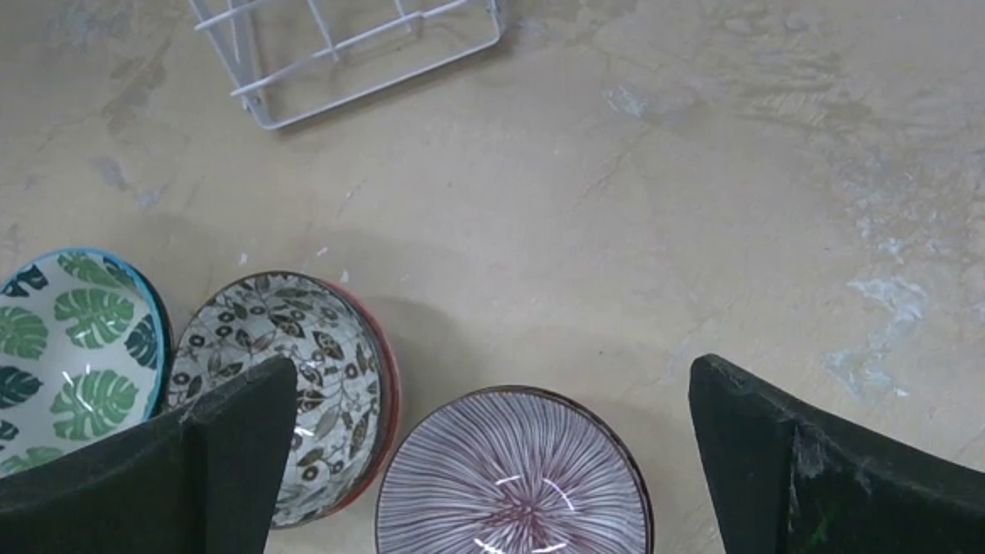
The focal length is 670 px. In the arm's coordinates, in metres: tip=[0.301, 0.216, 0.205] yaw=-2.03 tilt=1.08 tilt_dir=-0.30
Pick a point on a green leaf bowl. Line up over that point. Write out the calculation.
Green leaf bowl: pixel (66, 367)
Spot straight below the gripper: (609, 391)
Gap right in the image ~ -0.309 m
Gap up in the image ~ 0.017 m
Image right, in the arm's axes = (cos(yaw), sin(yaw)) = (cos(-2.03), sin(-2.03)) = (-0.443, -0.896)
Image up, in the arm's axes = (-sin(yaw), cos(yaw)) = (0.896, -0.443)
Move = gap right * image right + gap up * image up = -0.309 * (-0.443, -0.896) + 0.017 * (0.896, -0.443) = (0.152, 0.269) m
Goal = tip + move = (0.301, 0.216) + (0.152, 0.269) = (0.453, 0.485) m
Distance to move = sqrt(0.152**2 + 0.269**2) = 0.309 m
Lined up to begin with (within 0.02 m)? 0.309 >= 0.02, so no
